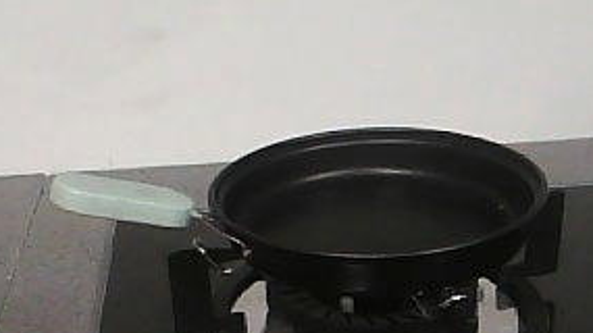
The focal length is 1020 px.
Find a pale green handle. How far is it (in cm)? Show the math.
Location: (117, 200)
Edge pixels: (50, 188), (194, 212)
Size in pixels = sqrt((194 - 50)**2 + (212 - 188)**2) = 146 px
True size ~ 6.5 cm
Depth = focal length * true size / size in pixels = 1020 * 6.5 / 146 = 45.4 cm
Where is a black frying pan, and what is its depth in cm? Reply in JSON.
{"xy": [375, 213], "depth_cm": 54.2}
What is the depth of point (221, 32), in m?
0.74
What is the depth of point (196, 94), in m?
0.76
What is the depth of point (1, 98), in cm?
75.5
